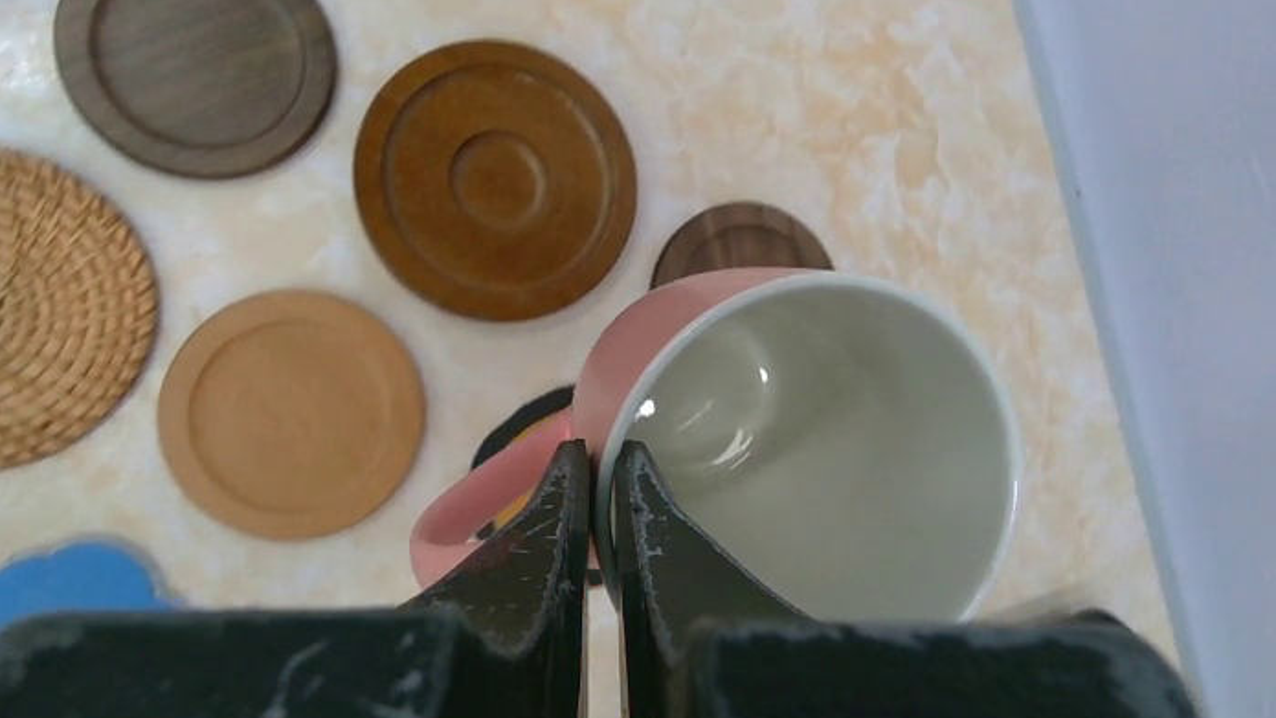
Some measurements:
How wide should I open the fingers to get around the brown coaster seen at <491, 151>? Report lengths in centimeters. 10.7 centimeters.
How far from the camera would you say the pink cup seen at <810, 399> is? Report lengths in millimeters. 186 millimeters.
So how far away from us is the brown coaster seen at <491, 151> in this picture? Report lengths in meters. 0.309 meters.
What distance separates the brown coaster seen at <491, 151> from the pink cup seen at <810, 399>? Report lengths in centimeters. 18.0 centimeters.
